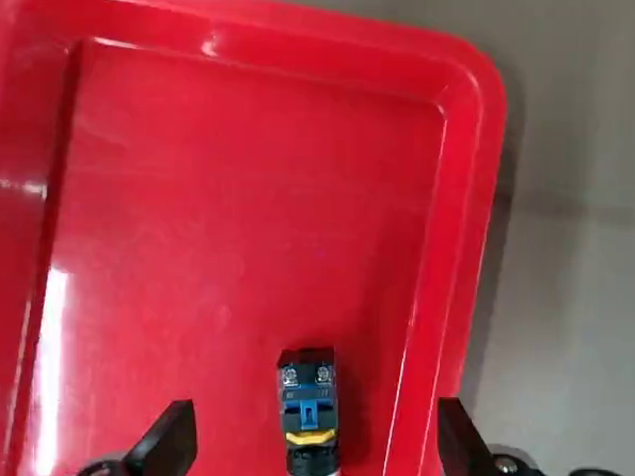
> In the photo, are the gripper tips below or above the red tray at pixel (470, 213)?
Below.
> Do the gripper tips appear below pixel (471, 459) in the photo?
No.
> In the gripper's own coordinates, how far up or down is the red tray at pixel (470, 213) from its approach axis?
Up 7.0cm.
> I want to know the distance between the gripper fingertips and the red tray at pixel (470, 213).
12.0cm.
